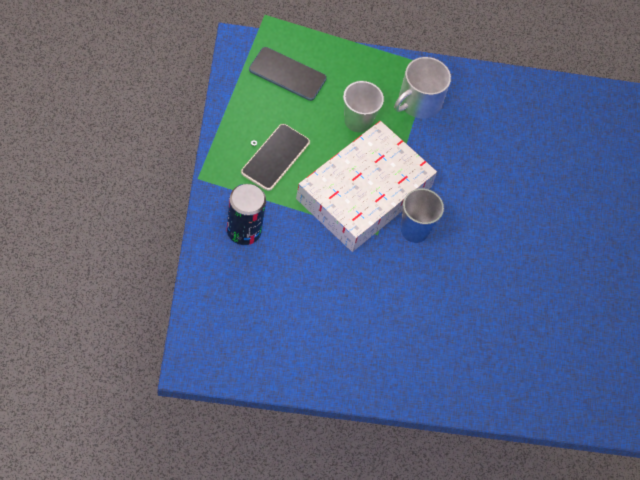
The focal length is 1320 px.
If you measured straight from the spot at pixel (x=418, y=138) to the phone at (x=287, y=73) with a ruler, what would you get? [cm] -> That's roughly 30cm.
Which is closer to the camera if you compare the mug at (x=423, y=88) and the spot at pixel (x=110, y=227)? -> The mug at (x=423, y=88) sits closer.
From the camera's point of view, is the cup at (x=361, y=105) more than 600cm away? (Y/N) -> N
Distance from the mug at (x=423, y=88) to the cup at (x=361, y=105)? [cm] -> It's about 14cm.
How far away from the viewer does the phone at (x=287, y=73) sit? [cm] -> Roughly 267cm.
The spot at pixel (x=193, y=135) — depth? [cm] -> I'd estimate 330cm.
